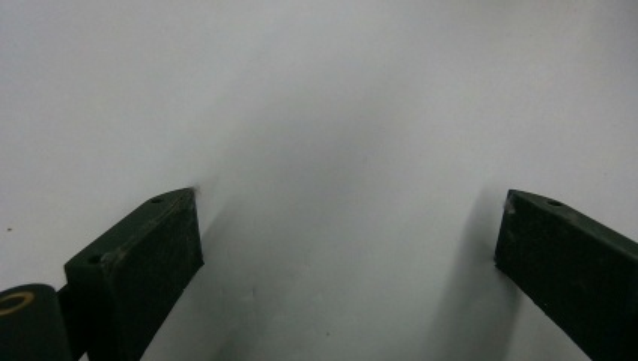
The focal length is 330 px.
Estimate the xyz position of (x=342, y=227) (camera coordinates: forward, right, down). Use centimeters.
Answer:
(10.1, 0.7, 1.5)

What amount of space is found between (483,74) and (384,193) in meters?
0.061

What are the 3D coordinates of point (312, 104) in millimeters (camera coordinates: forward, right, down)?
(116, -2, -27)

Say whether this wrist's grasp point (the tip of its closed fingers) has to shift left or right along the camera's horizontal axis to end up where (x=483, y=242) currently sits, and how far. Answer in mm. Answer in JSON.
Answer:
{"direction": "right", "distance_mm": 41}

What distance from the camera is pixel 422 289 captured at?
0.311 feet

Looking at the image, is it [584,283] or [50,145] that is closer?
[584,283]

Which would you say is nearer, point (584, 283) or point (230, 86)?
point (584, 283)

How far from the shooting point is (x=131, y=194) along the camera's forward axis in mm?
105

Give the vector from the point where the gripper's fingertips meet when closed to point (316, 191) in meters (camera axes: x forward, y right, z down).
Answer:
(-0.008, -0.010, -0.004)

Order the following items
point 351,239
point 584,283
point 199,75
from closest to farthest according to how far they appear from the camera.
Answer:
point 584,283 < point 351,239 < point 199,75

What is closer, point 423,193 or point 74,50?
point 423,193

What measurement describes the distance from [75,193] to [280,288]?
0.242 feet

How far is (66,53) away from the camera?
0.125 meters

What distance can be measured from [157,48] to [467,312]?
14.1 centimetres

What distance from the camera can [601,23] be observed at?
0.128m

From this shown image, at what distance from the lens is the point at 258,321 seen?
0.092 metres

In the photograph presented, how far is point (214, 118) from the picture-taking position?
0.376ft

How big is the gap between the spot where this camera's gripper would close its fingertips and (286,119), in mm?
36

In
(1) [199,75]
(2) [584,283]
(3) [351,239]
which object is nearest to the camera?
(2) [584,283]

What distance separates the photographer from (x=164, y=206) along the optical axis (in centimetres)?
7.5

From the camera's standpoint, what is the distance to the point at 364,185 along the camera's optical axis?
0.106 m

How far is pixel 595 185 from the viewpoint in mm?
105

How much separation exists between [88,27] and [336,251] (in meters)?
0.131

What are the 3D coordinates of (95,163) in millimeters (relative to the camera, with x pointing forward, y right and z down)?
(109, -75, -6)

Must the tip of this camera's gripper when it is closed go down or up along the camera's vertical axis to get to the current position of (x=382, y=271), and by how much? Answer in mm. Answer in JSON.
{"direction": "down", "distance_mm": 19}

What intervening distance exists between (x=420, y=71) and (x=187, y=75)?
3.41 inches

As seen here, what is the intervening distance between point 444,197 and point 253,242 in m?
0.062
